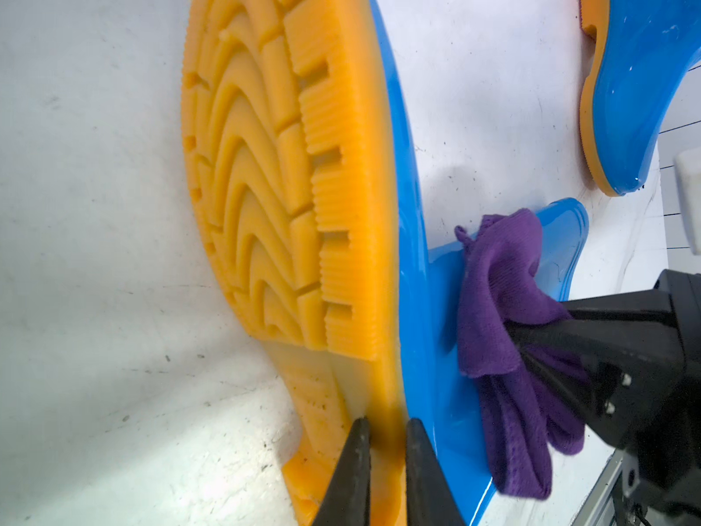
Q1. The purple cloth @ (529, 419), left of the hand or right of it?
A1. right

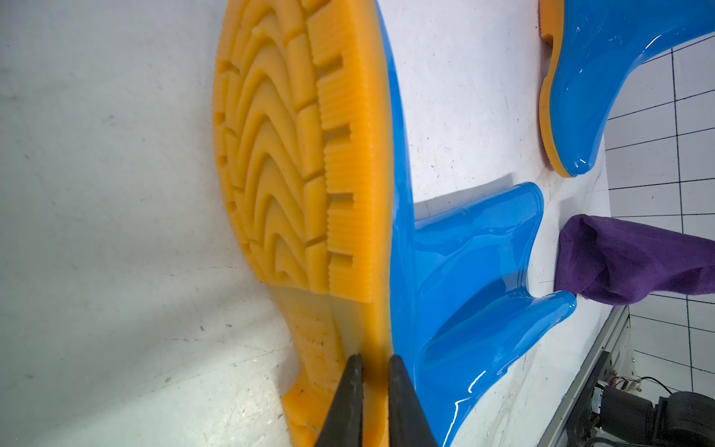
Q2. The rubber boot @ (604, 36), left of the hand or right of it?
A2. right

